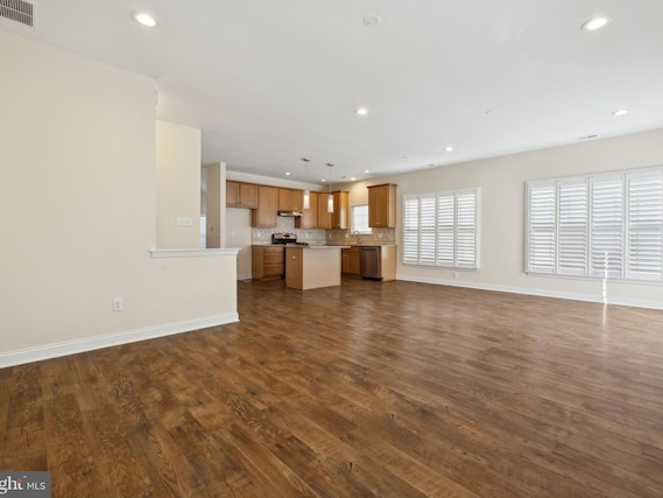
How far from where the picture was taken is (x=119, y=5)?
7.92 ft

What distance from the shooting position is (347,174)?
8534mm

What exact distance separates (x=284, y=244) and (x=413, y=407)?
7227 mm

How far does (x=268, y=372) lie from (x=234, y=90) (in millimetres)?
3158

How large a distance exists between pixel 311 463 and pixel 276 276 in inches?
282

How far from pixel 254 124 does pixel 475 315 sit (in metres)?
4.37

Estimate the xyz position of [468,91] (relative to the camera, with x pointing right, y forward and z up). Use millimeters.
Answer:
(1615, 3596, 1841)

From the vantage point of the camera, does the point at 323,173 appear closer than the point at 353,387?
No

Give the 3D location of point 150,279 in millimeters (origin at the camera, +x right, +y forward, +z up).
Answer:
(-1976, 3519, -331)

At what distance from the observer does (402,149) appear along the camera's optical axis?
240 inches

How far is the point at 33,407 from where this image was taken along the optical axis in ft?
6.89

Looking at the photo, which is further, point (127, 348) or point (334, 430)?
point (127, 348)

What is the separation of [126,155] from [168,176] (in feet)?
4.02

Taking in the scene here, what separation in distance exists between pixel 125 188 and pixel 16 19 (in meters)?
1.46

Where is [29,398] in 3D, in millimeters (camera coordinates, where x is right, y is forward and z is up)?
(-2063, 2227, -1022)

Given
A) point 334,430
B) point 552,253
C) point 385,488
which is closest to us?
point 385,488

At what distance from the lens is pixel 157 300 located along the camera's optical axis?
358cm

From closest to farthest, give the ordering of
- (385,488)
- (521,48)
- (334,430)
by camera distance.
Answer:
(385,488) → (334,430) → (521,48)

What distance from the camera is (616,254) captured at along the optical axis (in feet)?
16.7

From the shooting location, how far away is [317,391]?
89.8 inches

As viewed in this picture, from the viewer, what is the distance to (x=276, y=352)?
10.0 feet

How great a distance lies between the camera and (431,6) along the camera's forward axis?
89.9 inches

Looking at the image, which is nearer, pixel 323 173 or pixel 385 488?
pixel 385 488
